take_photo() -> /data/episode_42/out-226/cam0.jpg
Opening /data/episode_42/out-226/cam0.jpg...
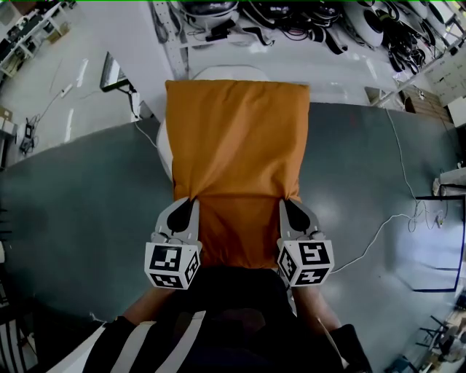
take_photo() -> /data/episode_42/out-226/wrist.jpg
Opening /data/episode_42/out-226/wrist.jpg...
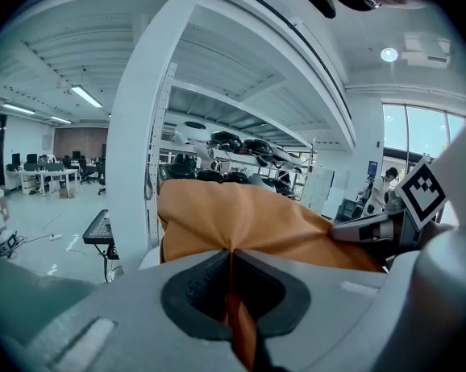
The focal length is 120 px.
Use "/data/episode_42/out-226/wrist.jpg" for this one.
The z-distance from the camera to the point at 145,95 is 0.474 metres.
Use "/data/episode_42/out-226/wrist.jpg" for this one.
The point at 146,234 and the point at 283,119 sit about 3.648 metres from each other.
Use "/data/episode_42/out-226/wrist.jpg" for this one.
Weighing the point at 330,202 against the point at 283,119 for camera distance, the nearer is the point at 283,119.
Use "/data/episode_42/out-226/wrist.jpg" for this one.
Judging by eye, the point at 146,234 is 0.662 metres from the camera.
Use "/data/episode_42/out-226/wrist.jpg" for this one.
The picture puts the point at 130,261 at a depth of 0.588 metres.
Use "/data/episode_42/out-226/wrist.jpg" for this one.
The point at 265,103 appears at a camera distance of 2.354 metres.
